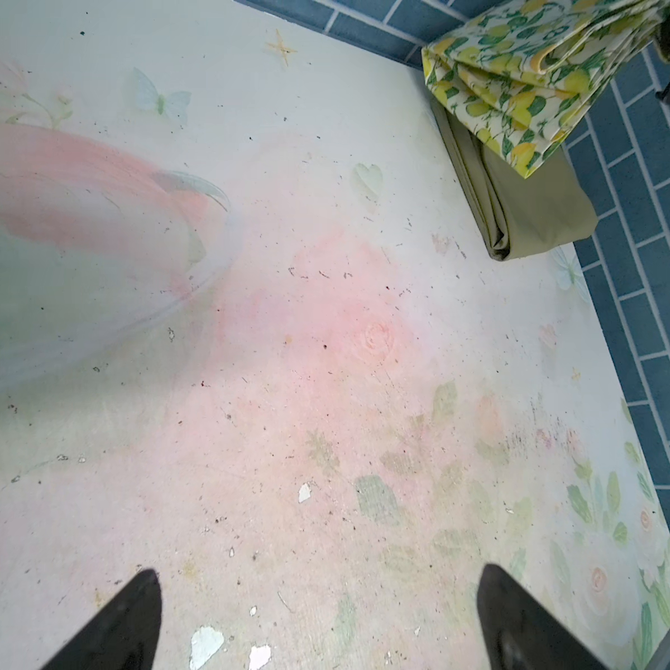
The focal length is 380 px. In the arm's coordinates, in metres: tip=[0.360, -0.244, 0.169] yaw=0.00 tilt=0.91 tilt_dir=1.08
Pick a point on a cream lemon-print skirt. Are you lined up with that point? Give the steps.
Cream lemon-print skirt: at (520, 76)
Going straight down, the gripper lands at: (186, 513)
Offset right in the image ≈ 0.248 m
Offset up in the image ≈ 0.359 m
Image right, in the arm's axes = (cos(yaw), sin(yaw)) = (cos(0.00), sin(0.00)) = (1.000, 0.000)
Image up, in the arm's axes = (-sin(yaw), cos(yaw)) = (0.000, 1.000)
Move = offset right × image right + offset up × image up = 0.248 × (1.000, 0.000) + 0.359 × (0.000, 1.000) = (0.248, 0.359) m
New position = tip + move = (0.360, -0.244) + (0.248, 0.359) = (0.608, 0.115) m
Length of the move = √(0.248² + 0.359²) = 0.436 m
Lined up (within 0.02 m)? 0.436 ≥ 0.02, so no
